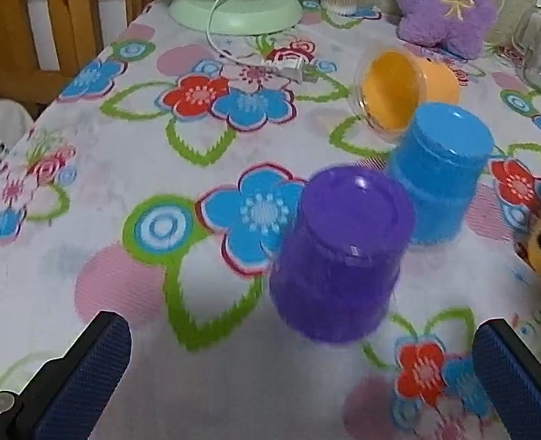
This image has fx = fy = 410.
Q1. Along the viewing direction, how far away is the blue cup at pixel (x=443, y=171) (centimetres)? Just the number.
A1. 22.0

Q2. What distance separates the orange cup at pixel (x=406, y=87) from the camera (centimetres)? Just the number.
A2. 32.3

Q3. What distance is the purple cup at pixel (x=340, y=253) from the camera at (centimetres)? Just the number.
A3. 16.8

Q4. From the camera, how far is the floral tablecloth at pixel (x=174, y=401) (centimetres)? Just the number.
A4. 19.2

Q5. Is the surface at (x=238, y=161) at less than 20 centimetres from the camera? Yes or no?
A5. no

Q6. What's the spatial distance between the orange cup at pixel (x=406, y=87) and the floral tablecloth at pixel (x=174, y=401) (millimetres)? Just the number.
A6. 292

